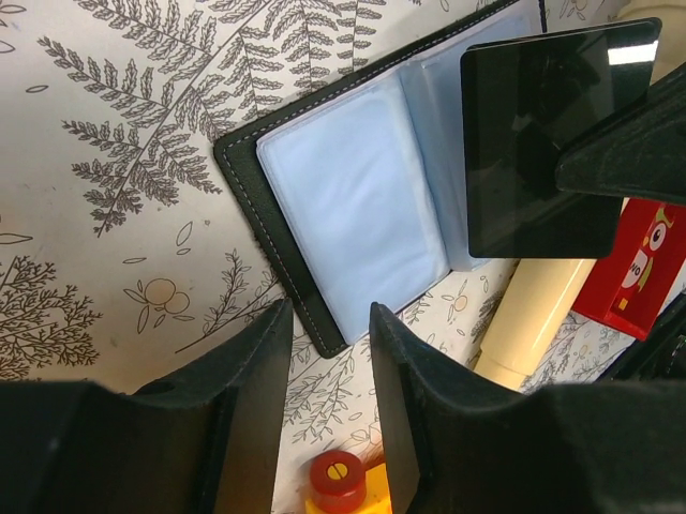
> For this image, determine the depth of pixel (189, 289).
approx. 5.9 in
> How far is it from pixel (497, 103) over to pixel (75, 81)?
approx. 5.1 in
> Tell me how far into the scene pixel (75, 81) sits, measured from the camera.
approx. 4.5 in
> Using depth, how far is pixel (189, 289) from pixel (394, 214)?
approx. 3.4 in
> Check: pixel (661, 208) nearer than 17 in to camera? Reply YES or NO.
YES
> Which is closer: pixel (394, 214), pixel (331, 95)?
pixel (331, 95)
